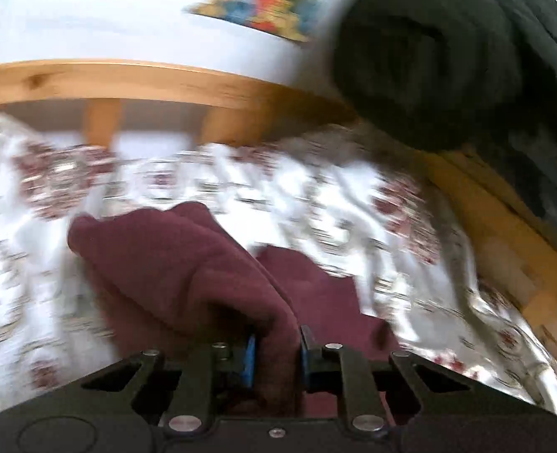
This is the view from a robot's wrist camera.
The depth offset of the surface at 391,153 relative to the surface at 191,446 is 0.43 m.
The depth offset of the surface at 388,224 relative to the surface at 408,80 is 0.11 m.
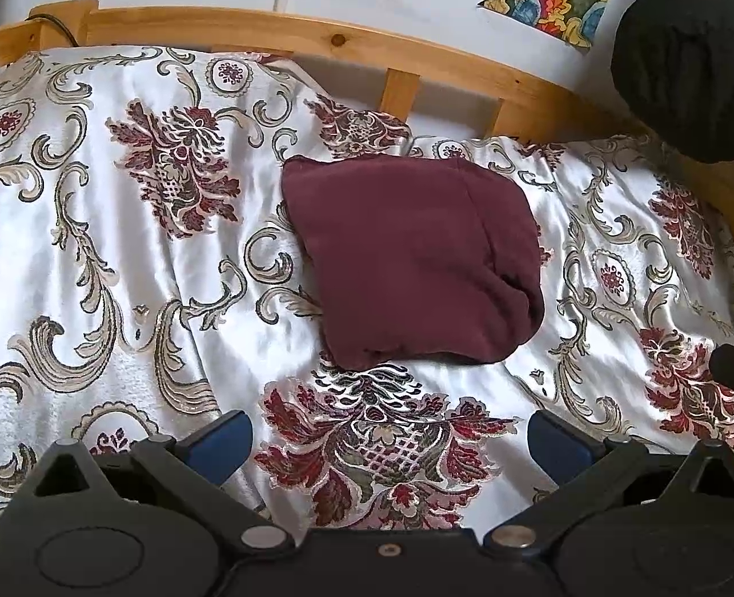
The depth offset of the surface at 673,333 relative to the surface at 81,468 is 0.32 m.
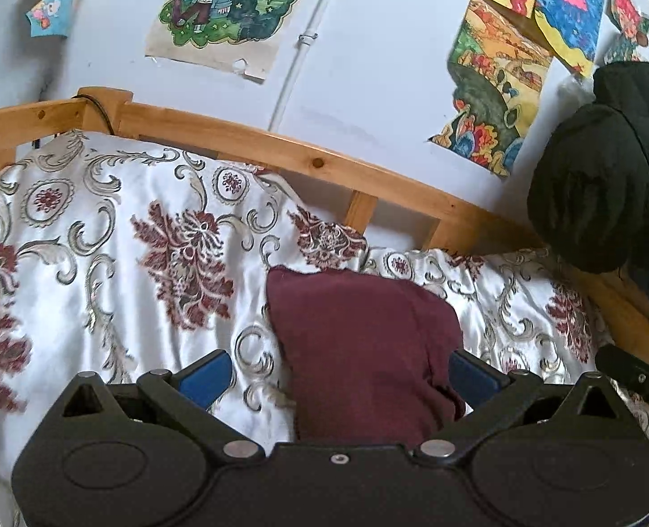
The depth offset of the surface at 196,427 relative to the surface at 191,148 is -0.46 m.
